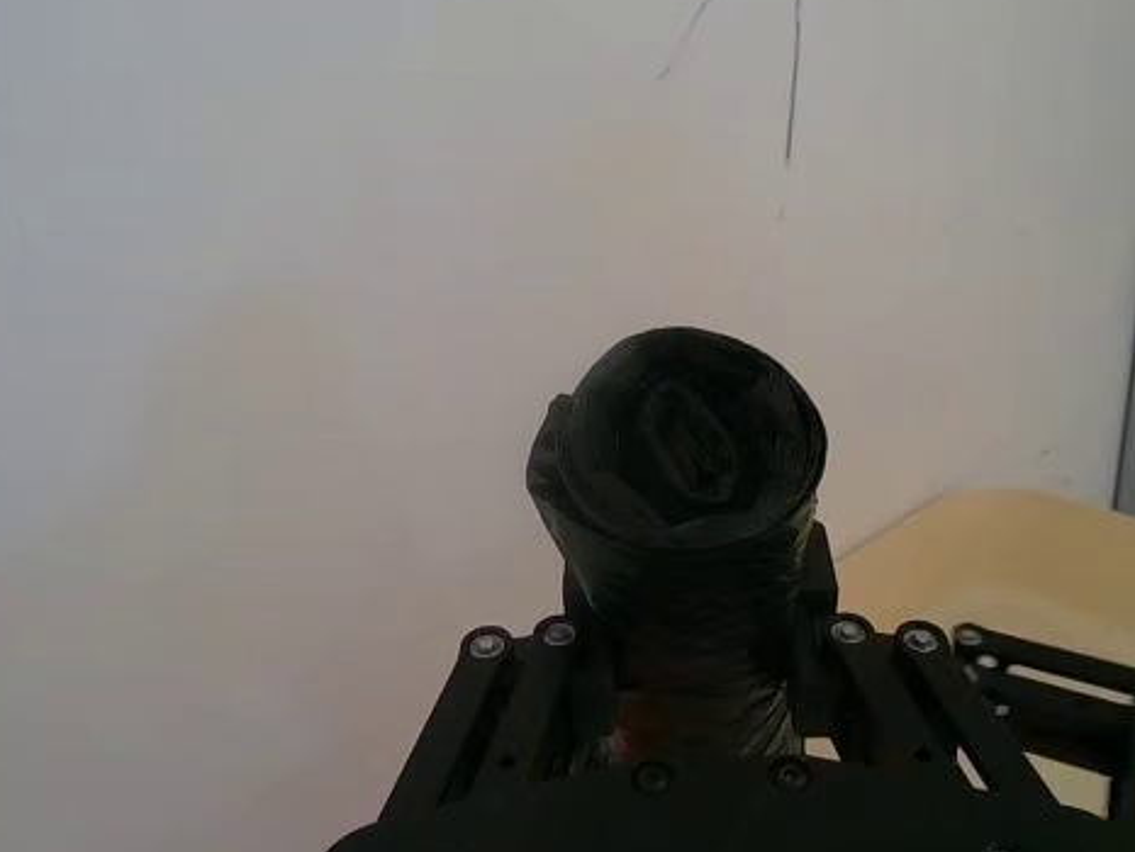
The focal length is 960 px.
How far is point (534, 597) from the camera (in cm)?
41.4
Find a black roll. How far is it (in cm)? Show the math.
Pixel: (678, 468)
Endpoints: (558, 542), (804, 542)
Apparent size = 804 − 558 = 246 px
Actual size ≈ 3.9 cm
Distance = focal length × actual size ÷ apparent size = 960 × 3.9 ÷ 246 = 15.2 cm
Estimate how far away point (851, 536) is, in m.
0.56
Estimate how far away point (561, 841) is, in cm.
11.4
